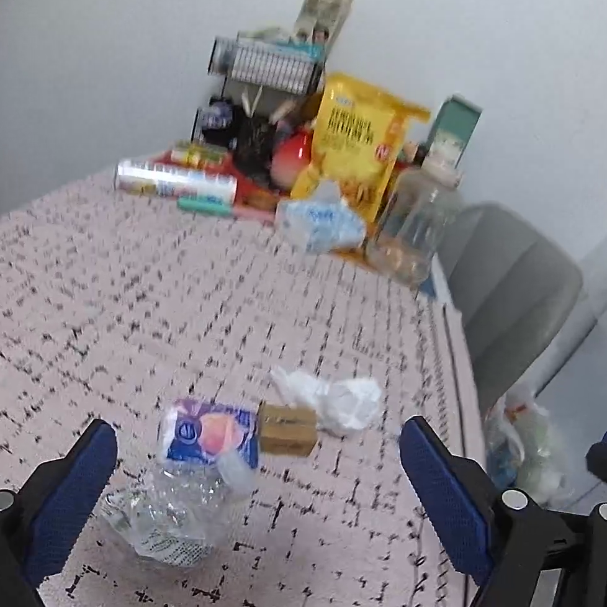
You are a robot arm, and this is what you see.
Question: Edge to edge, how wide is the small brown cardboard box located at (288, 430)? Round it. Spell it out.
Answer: five centimetres

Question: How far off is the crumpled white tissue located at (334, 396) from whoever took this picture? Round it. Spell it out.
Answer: twenty-nine centimetres

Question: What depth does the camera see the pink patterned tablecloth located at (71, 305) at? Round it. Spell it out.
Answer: thirty-six centimetres

